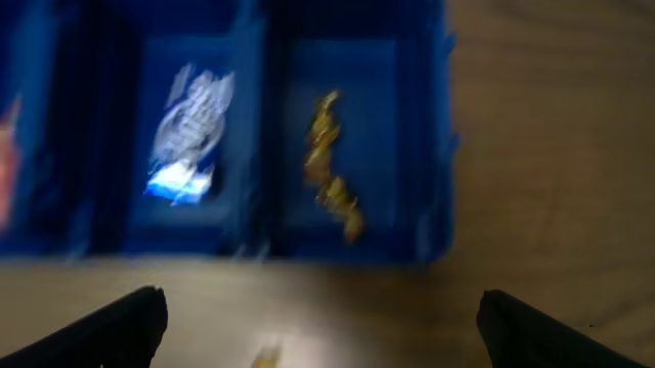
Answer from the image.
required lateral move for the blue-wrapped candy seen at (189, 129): Left
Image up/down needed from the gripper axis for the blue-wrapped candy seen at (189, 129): Up
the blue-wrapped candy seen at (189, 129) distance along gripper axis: 10cm
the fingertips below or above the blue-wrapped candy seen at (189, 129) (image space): Below
